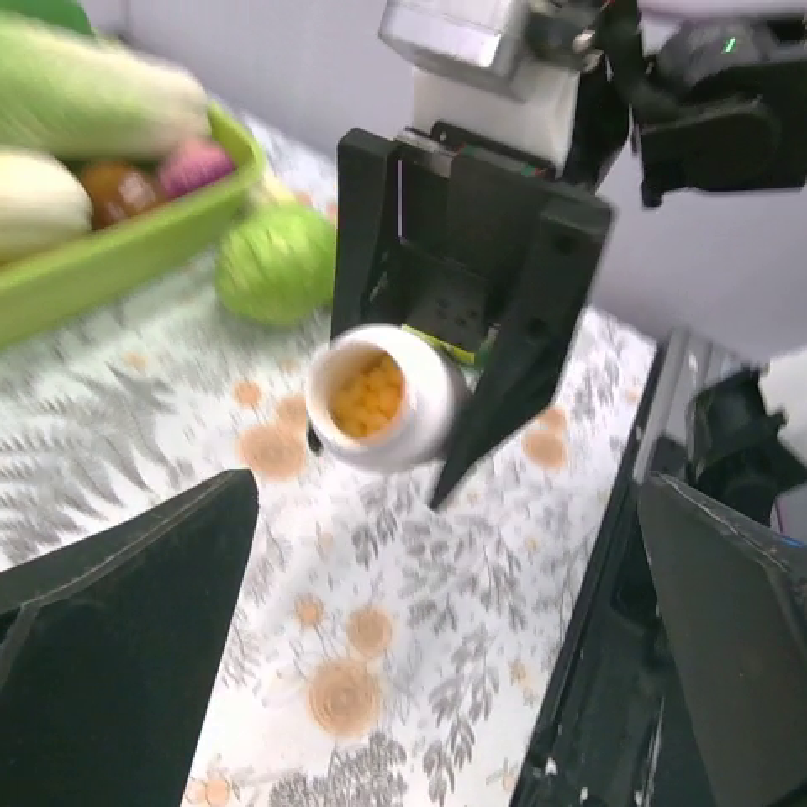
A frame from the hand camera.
the green tray located at (100, 259) horizontal side vs hand = left
the green tray located at (100, 259) ahead of fingertips along the gripper's pointing direction = 267mm
